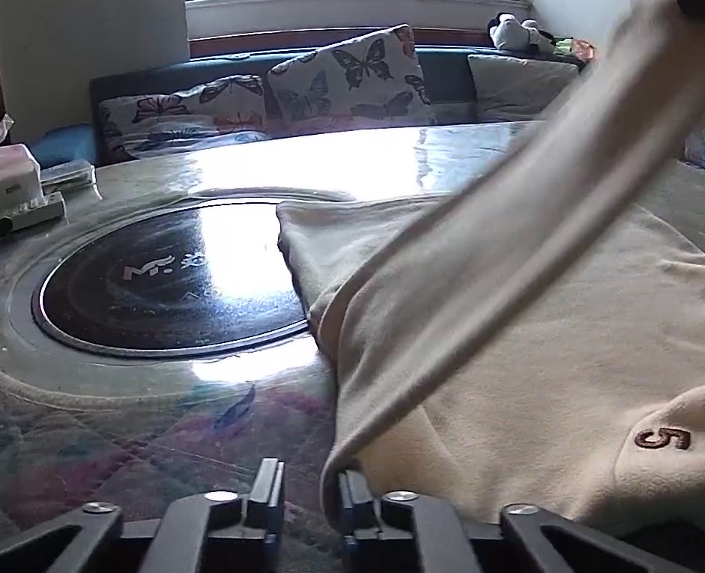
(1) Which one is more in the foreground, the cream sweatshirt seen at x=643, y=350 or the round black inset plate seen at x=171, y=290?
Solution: The cream sweatshirt
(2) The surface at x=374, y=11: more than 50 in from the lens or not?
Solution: Yep
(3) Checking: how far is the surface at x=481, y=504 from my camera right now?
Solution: Approximately 16.3 cm
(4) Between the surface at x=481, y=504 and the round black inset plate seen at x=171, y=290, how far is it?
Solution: Approximately 23.1 cm
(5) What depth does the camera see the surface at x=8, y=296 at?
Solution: Approximately 32.4 cm
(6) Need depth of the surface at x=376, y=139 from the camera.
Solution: Approximately 67.4 cm
